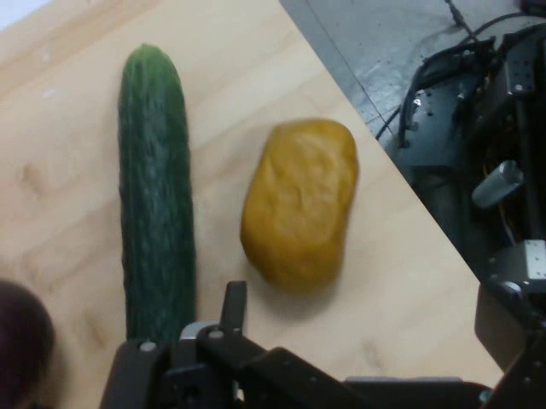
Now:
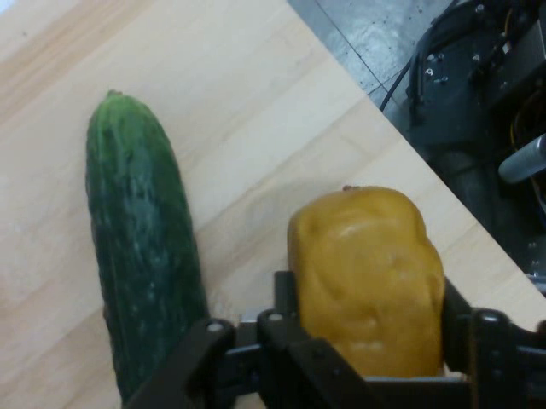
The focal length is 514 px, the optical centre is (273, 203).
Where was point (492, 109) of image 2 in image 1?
[470, 140]
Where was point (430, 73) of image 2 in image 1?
[417, 103]
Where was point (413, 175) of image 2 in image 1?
[352, 127]
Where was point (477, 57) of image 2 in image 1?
[461, 95]
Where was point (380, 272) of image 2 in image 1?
[306, 162]
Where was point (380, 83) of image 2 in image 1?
[379, 115]
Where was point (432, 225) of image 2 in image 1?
[362, 164]
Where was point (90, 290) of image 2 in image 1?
[109, 184]
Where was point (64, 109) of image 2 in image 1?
[109, 56]
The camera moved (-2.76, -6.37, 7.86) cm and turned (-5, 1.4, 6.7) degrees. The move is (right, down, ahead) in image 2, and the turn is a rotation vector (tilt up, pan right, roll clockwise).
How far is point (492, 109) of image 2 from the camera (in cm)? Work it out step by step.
Same point in image 1: (470, 140)
Lens distortion: small
Without the rotation = (470, 140) rotated by (5, -1.4, -6.7) degrees = (448, 73)
Shift in x = 448 - 492 = -44 px
Pixels from centre = 448 - 273 = 175 px
Depth = (focal length · move right - pixels from centre · move ahead) / shift = (514 · (-2.76) - 175 · 7.86) / (-44) = (-1418.64 - 1375.5) / (-44) = -2794.14 / (-44) = 63.5 cm
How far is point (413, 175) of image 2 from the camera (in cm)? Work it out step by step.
Same point in image 1: (352, 127)
Lens distortion: small
Without the rotation = (352, 127) rotated by (5, -1.4, -6.7) degrees = (328, 73)
Shift in y = 73 - 175 = -102 px
Pixels from centre = 73 - 203 = -130 px
Depth = (focal length · move down - pixels from centre · move ahead) / shift = (514 · (-6.37) - (-130) · 7.86) / (-102) = (-3274.18 - (-1021.8)) / (-102) = -2252.38 / (-102) = 22.1 cm
